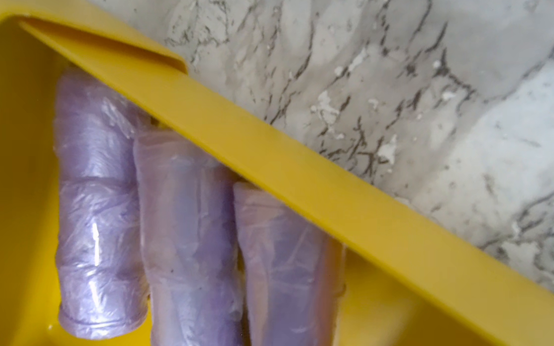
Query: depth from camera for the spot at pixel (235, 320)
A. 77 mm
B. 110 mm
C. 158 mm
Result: B.
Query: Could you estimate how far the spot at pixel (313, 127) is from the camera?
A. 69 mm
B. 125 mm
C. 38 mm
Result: B.
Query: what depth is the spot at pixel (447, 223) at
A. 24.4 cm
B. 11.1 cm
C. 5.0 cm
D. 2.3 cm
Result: B.
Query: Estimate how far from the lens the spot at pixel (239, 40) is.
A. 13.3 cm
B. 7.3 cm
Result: A.
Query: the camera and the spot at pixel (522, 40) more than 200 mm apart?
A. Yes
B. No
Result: B.
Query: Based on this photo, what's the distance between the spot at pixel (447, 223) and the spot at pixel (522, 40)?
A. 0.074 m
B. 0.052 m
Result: B.
